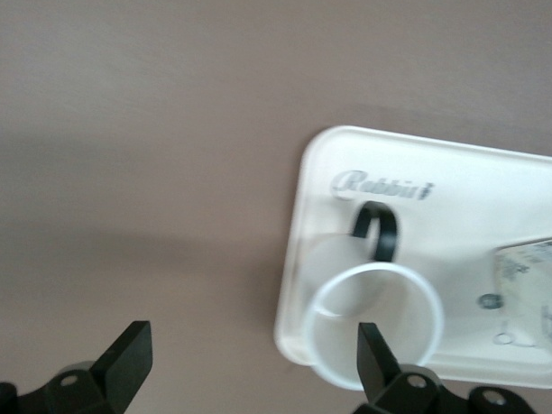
What's the 3D distance the spot at pixel (49, 354) to the spot at pixel (118, 110)?
A. 139 millimeters B. 48 millimeters C. 82 millimeters D. 236 millimeters
D
Depth of the spot at pixel (419, 30) from the viewer?
A. 134 millimeters B. 581 millimeters C. 279 millimeters D. 64 millimeters
C
Please report the distance between the lens and the spot at pixel (547, 208).
A. 156 millimeters B. 625 millimeters C. 313 millimeters D. 78 millimeters
C
Depth to the spot at pixel (49, 354), please.
A. 574 millimeters B. 104 millimeters C. 324 millimeters D. 184 millimeters
C
Depth to the spot at pixel (118, 110), please.
A. 282 millimeters B. 185 millimeters
A
Camera distance of the spot at pixel (223, 6)?
A. 504 millimeters B. 270 millimeters
B
